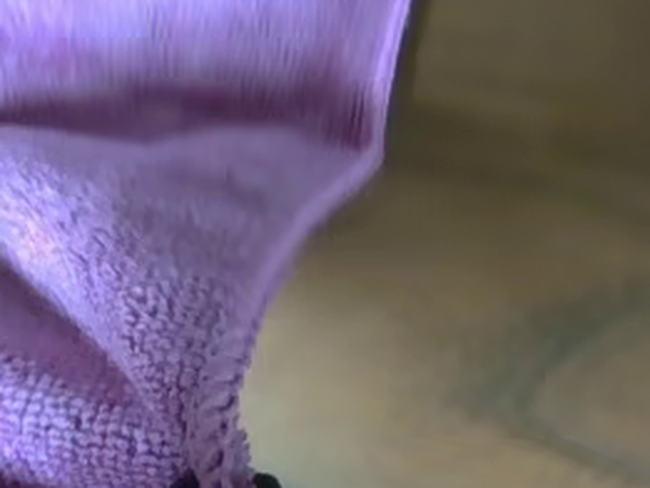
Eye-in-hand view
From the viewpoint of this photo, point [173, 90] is 0.171m away.
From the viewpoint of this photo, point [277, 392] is 0.181m away.
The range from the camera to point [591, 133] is 0.186m.
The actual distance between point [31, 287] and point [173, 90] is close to 0.052m.
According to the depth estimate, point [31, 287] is 0.153m from the camera.
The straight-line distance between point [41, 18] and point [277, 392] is 0.097m.
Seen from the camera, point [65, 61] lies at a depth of 0.168m.
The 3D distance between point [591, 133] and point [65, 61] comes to 0.116m.
